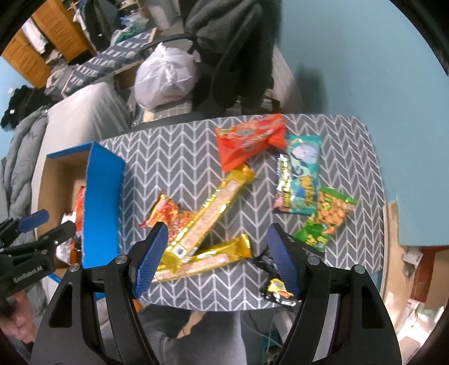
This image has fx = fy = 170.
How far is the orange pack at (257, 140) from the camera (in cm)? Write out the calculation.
Actual span: about 12.3 cm
Edge pixels: (218, 150), (285, 134)
Apparent span = sqrt((285 - 218)^2 + (150 - 134)^2) = 69 px
Distance = focal length * actual span / apparent span = 170 * 12.3 / 69 = 30.3 cm
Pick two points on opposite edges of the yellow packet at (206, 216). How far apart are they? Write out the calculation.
Actual span: about 3.2 cm
Edge pixels: (199, 210), (214, 223)
Apparent span = sqrt((214 - 199)^2 + (223 - 210)^2) = 20 px
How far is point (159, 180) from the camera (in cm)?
33.6
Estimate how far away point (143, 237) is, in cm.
31.2
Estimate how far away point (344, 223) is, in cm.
27.0
